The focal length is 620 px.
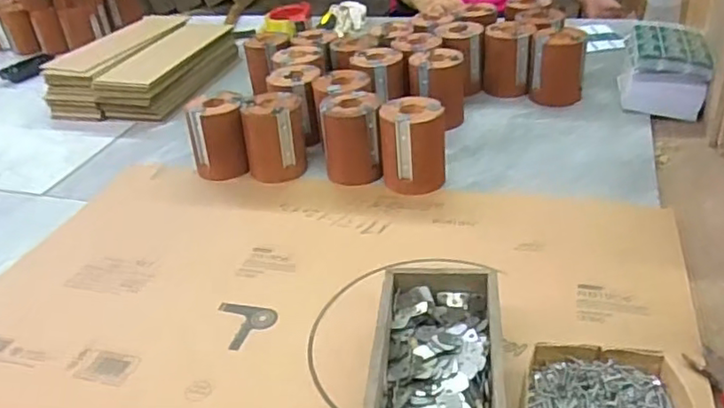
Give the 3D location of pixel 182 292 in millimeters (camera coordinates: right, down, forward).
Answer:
(-188, 92, 645)

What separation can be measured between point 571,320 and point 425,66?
430 mm

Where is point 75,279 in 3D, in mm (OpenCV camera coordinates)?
(-317, 84, 683)

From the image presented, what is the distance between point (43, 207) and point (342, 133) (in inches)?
16.07

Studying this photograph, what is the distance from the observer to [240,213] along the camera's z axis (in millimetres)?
766

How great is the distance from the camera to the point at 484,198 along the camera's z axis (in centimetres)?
74.8

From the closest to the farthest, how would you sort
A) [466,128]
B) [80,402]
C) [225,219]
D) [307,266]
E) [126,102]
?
1. [80,402]
2. [307,266]
3. [225,219]
4. [466,128]
5. [126,102]

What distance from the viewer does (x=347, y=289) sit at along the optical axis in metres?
0.623

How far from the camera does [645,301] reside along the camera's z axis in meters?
0.580

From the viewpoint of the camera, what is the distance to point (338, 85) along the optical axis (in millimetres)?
822

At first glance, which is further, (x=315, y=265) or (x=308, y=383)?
(x=315, y=265)

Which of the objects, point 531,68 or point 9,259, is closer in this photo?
point 9,259

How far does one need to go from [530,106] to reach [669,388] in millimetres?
578

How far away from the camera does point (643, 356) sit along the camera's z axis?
1.518 feet

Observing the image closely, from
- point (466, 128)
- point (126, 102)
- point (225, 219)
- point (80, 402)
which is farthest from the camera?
point (126, 102)

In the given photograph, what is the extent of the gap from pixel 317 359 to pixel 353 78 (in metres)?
0.429

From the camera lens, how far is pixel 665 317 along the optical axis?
0.559m

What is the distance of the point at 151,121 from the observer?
100.9cm

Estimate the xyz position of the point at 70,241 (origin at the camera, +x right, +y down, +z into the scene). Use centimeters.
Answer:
(-35.3, 4.6, 74.7)

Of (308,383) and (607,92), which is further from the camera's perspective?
(607,92)

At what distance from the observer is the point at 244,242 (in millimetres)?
709

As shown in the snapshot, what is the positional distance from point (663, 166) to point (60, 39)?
4.022 ft

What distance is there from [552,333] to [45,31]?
4.133 ft
